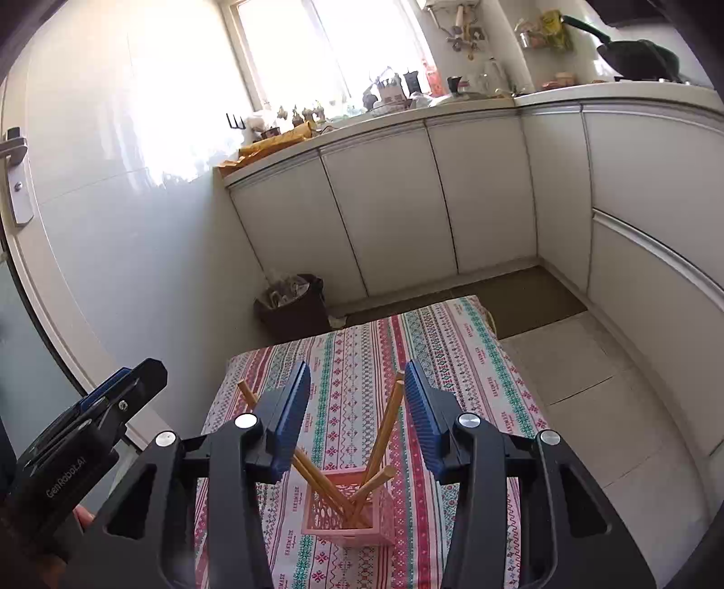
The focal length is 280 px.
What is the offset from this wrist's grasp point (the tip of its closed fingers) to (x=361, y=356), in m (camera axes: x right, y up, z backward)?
(0.008, -0.079, -0.428)

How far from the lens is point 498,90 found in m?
0.914

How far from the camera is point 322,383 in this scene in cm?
52.5

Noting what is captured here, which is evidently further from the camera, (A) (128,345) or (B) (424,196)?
(B) (424,196)

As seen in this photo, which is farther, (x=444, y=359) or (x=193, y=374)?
(x=193, y=374)

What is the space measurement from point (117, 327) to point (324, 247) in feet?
2.755

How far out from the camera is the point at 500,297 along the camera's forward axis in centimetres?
106.6

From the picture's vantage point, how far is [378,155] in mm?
935

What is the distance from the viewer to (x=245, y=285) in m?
1.025

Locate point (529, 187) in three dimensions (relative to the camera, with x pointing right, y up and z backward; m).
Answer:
(0.725, 0.469, -0.942)

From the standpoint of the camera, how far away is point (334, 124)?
1335 millimetres

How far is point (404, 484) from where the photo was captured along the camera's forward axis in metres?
0.311

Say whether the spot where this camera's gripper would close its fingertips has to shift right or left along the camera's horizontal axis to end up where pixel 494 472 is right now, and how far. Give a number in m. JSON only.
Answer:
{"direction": "right", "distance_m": 0.035}

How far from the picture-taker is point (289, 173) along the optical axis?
3.196 ft

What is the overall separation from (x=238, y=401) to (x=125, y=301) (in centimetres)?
35.0

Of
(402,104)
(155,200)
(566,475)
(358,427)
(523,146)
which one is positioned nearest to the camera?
(566,475)

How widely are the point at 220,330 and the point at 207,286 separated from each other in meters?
0.147

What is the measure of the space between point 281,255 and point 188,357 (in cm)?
62.8

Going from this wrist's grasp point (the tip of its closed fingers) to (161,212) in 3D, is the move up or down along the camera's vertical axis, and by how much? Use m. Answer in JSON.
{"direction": "up", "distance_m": 0.287}

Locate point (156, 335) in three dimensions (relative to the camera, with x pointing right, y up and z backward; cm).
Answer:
(-48.8, -8.8, -54.6)

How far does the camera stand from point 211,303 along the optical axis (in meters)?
0.800

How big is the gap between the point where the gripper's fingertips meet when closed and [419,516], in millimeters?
280

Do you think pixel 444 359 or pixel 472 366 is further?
pixel 444 359

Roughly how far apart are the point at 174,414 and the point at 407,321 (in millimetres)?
604

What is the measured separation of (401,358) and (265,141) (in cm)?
118.4

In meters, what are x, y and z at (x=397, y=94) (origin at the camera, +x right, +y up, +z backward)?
(0.217, 1.099, -1.196)

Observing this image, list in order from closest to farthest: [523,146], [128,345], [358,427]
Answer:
[358,427] < [128,345] < [523,146]
